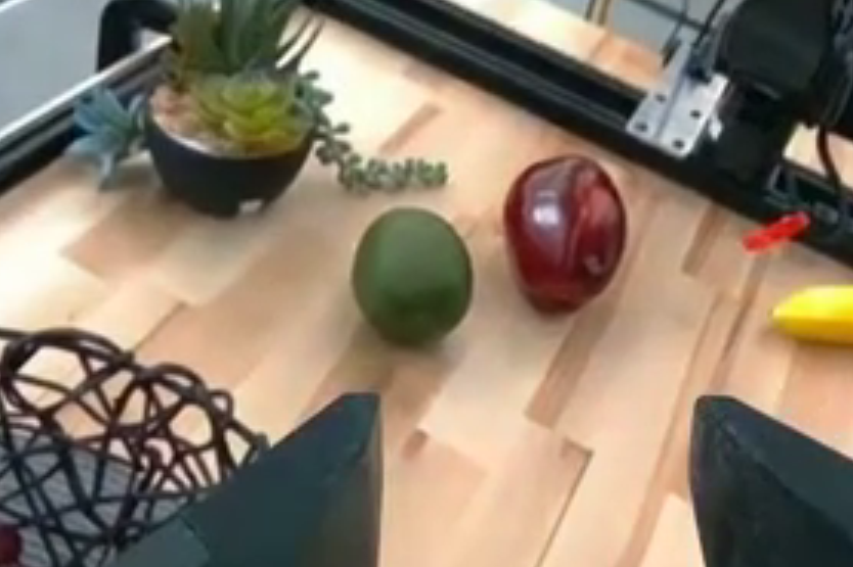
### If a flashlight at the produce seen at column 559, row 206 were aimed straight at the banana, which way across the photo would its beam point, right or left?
Right.

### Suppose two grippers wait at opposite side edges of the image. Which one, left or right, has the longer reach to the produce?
Left.

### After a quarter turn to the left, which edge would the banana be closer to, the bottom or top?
Top.

